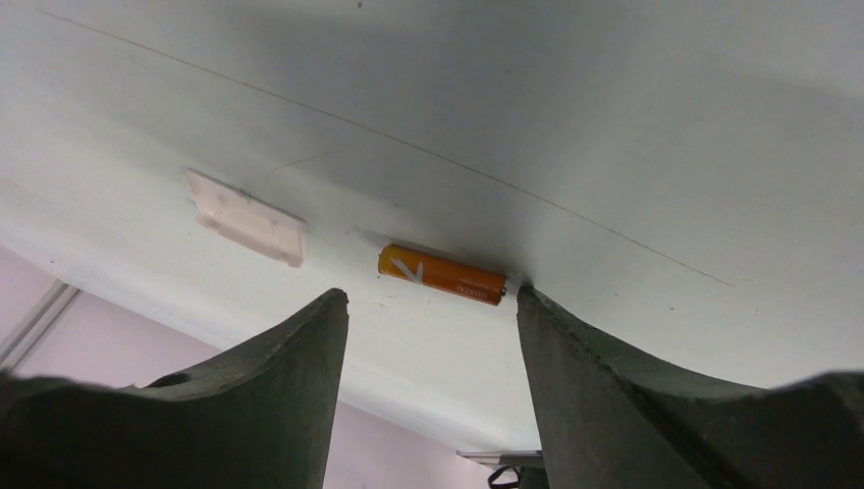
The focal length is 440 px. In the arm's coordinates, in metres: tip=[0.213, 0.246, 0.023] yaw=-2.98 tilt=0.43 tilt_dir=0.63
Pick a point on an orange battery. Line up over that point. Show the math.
Orange battery: at (409, 265)
Spot straight below the gripper: (437, 289)
Offset right in the image ≈ -0.011 m
Offset up in the image ≈ 0.007 m
Image right, in the arm's axes = (cos(yaw), sin(yaw)) = (cos(-2.98), sin(-2.98)) = (-0.987, -0.161)
Image up, in the arm's axes = (-sin(yaw), cos(yaw)) = (0.161, -0.987)
Move = offset right × image right + offset up × image up = -0.011 × (-0.987, -0.161) + 0.007 × (0.161, -0.987) = (0.012, -0.005) m
Goal = tip + move = (0.213, 0.246) + (0.012, -0.005) = (0.225, 0.241) m
Distance to move = √(0.012² + (-0.005)²) = 0.013 m
Lined up before moving (within 0.02 m)? 0.013 < 0.02, so yes
